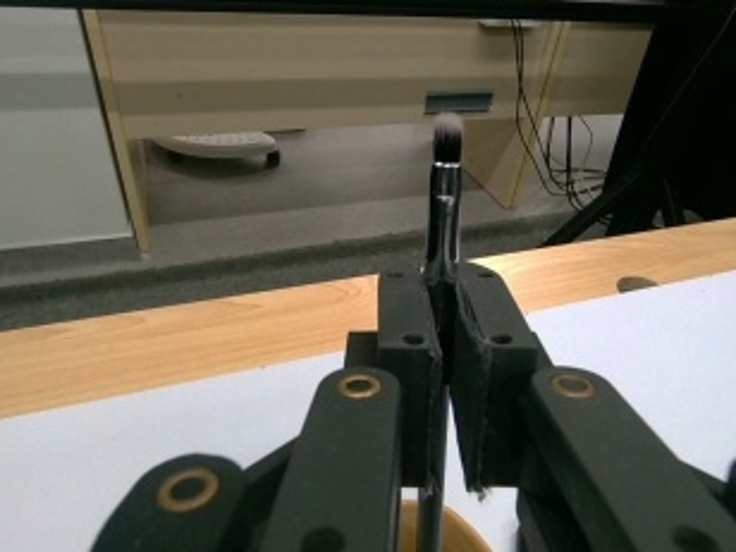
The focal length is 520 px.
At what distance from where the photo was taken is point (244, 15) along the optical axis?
116.8 centimetres

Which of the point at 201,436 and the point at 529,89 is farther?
the point at 529,89

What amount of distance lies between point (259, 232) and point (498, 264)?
3.757 feet

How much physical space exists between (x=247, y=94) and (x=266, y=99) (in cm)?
4.7

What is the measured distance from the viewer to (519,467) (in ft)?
0.264

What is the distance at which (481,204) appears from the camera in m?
1.785

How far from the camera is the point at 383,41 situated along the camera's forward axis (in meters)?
1.293

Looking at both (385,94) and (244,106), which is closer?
(244,106)

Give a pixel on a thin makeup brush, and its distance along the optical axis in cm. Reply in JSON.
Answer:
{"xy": [443, 192], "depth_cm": 9.7}

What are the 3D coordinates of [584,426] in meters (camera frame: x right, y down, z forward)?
(0.027, 0.018, 0.063)

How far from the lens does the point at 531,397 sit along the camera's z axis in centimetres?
7.2

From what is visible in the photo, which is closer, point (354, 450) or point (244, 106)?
point (354, 450)

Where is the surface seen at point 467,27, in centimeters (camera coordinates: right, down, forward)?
(25.8, -64.4, 133.1)

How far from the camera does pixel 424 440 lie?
0.082m

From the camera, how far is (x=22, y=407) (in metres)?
0.321

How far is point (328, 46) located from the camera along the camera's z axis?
1261 mm

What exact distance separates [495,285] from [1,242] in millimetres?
1493

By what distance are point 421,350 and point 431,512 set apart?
0.134ft
